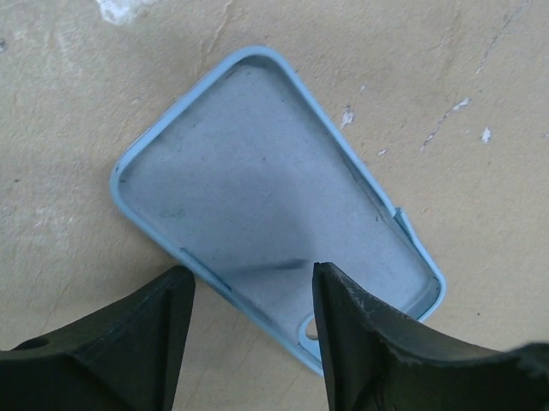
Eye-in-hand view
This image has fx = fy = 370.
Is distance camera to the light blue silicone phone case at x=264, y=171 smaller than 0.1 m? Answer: No.
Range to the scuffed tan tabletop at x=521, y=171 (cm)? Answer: I'd say 18.0 cm.
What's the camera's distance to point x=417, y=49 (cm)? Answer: Around 14.5 cm.
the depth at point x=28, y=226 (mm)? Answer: About 127 mm from the camera.
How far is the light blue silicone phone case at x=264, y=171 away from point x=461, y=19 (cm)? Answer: Looks like 9.9 cm.
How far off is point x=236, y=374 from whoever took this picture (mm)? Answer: The depth is 174 mm.
